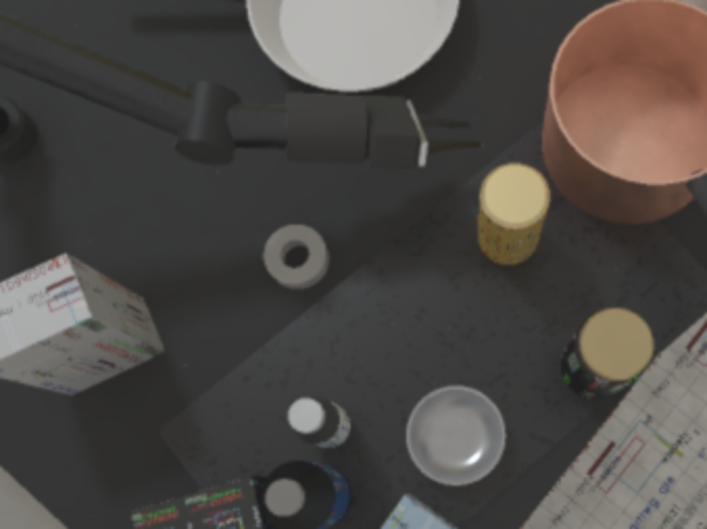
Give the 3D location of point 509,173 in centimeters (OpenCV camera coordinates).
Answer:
(15.0, -8.5, 71.1)

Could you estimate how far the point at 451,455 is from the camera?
2.474 ft

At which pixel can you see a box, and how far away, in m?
(57, 328), 0.688 m

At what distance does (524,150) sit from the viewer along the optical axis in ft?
2.78

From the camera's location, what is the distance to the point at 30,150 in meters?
0.93

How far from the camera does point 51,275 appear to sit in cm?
70.4

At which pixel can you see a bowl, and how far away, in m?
(455,436), 0.759 m

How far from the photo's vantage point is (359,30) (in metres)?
0.92

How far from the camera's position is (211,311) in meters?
0.85

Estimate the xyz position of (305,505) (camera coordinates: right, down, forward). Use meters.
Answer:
(-0.041, 0.207, 0.631)

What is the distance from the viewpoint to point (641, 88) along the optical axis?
845mm

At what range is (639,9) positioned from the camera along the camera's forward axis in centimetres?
76.7
